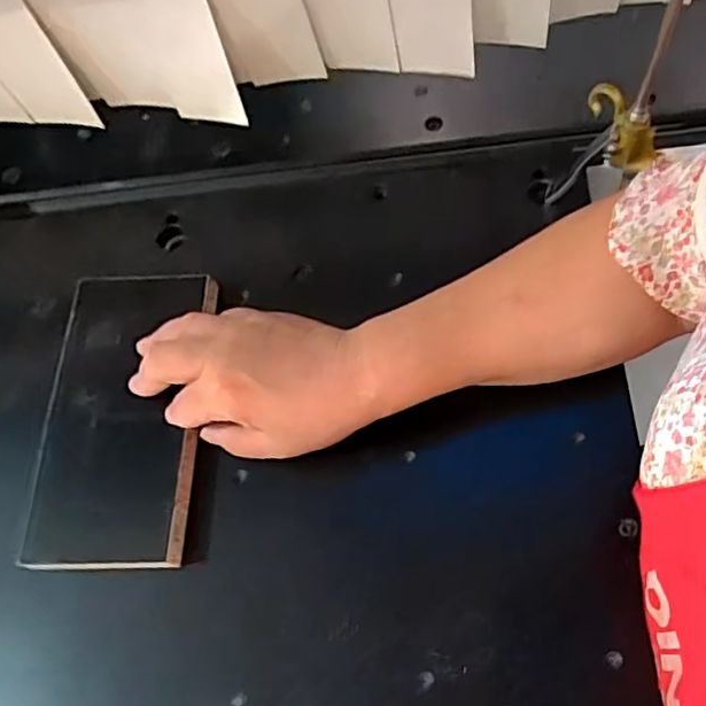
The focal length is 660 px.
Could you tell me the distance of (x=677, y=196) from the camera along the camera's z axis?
32.0 cm

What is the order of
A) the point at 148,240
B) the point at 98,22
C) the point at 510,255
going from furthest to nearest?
the point at 148,240 > the point at 98,22 > the point at 510,255

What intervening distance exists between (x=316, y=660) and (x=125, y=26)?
0.38 m

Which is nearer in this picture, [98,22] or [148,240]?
[98,22]

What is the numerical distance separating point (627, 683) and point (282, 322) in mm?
280

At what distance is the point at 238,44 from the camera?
47.1 centimetres

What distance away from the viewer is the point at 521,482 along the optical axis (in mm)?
380

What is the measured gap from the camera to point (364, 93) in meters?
0.55

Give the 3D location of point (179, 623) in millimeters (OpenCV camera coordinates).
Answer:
(-96, 160, 388)

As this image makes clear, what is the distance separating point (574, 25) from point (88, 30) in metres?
0.31

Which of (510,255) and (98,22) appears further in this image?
(98,22)

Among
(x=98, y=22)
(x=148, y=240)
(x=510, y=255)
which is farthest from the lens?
(x=148, y=240)

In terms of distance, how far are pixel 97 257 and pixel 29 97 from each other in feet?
0.34

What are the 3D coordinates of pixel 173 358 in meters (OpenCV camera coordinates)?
(-0.095, 0.008, 0.401)

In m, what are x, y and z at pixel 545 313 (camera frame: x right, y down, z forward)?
(0.109, -0.020, 0.356)

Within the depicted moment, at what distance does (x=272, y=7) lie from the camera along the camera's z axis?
448 millimetres

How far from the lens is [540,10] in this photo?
44.2 cm

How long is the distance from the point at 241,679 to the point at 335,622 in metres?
0.06

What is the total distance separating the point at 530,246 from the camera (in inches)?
15.09

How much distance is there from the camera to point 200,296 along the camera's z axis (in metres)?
0.48

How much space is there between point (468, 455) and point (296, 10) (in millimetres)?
291

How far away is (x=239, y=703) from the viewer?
356mm
